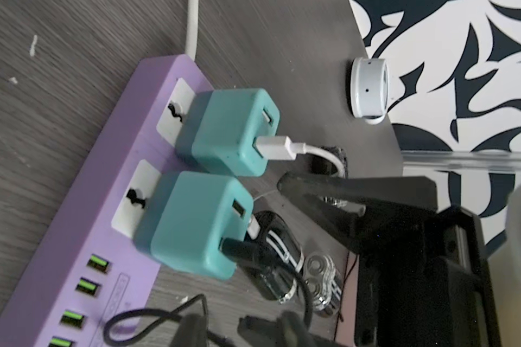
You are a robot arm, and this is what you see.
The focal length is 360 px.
### Hey, how wide's the teal adapter at pixel 198,206?
51 mm

### Quick one: depth of the teal adapter at pixel 198,206?
166 mm

